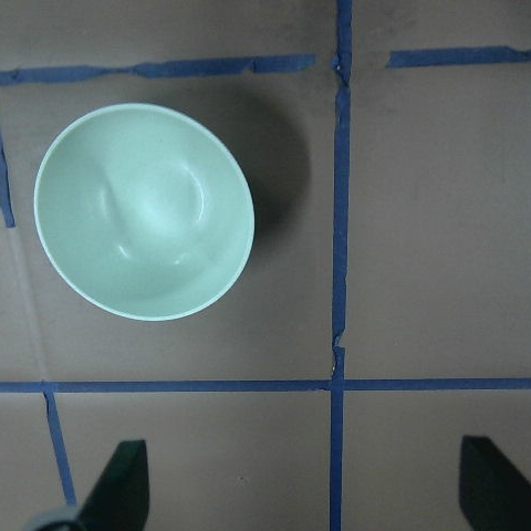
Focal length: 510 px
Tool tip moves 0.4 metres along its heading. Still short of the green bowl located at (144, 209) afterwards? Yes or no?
No
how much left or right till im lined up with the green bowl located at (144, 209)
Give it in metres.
From here, 0.097 metres left.
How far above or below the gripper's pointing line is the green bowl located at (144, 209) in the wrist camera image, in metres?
0.079 metres up relative to the gripper axis.
